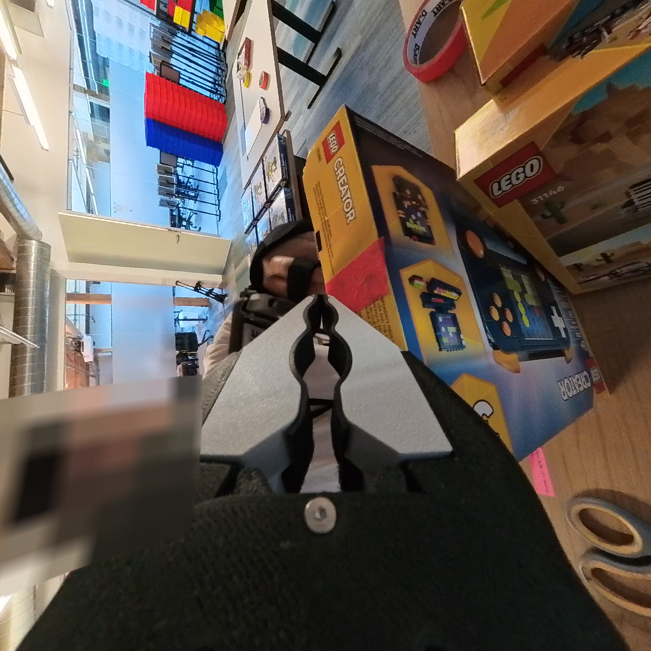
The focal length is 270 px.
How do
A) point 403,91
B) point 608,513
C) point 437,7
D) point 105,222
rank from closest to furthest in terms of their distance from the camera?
point 608,513, point 437,7, point 403,91, point 105,222

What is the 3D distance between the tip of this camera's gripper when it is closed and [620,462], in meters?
0.308

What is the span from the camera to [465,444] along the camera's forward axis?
0.066m

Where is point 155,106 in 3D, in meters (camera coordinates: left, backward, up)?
(2.988, -4.789, 3.844)

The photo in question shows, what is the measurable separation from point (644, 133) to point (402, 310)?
0.456 ft

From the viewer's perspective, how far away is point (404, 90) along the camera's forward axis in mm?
1850

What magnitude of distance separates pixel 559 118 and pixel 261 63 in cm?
261.1

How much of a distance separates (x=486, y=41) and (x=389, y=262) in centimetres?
14.0

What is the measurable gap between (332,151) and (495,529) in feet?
0.565

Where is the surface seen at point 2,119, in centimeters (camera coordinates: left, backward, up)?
(518.6, -439.1, 331.1)

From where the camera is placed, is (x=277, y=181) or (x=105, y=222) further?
(x=105, y=222)

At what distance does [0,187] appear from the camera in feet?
10.313

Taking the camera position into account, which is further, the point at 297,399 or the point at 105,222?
the point at 105,222

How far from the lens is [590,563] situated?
25.4 cm

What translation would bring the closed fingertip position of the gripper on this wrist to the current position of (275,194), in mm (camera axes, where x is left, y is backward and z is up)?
(332, -1657, 858)

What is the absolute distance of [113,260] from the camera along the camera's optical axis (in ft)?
15.194

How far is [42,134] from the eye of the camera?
3.480m

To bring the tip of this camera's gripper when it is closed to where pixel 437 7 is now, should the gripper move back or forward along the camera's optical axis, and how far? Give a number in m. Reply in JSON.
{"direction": "forward", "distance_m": 0.212}

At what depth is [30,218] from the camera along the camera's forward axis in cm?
388.1

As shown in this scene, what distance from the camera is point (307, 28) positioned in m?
2.559

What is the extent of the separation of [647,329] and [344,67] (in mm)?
3086

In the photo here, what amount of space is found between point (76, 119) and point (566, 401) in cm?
769.6

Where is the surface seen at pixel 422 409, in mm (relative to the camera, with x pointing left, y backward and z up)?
(-27, -75, -23)

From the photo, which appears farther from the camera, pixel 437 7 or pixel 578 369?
pixel 437 7

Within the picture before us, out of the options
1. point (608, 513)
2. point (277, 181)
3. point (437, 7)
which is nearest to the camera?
point (608, 513)

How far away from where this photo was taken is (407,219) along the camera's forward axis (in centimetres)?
14.8

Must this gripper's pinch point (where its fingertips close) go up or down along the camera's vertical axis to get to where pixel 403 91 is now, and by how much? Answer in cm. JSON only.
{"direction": "up", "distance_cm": 157.7}
